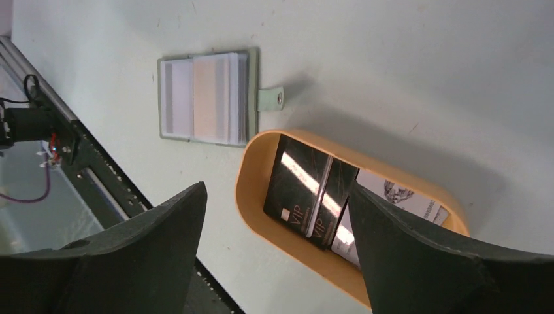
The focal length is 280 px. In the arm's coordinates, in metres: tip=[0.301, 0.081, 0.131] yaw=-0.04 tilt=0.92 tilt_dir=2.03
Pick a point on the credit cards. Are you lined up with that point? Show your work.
Credit cards: pixel (307, 190)
Going straight down, the gripper lands at: (341, 164)
Error right in the image ≈ -0.032 m
Error up in the image ≈ -0.025 m
Image right, in the arm's axes = (cos(yaw), sin(yaw)) = (cos(-0.04), sin(-0.04)) = (0.999, -0.040)
Image up, in the arm's axes = (-sin(yaw), cos(yaw)) = (0.040, 0.999)
Move = error right × image right + error up × image up = -0.032 × (0.999, -0.040) + (-0.025) × (0.040, 0.999) = (-0.033, -0.024) m
Target = tip + move = (0.301, 0.081) + (-0.033, -0.024) = (0.268, 0.057) m
Length of the move = √((-0.033)² + (-0.024)²) = 0.041 m
Lined up (within 0.02 m)? 0.041 ≥ 0.02, so no
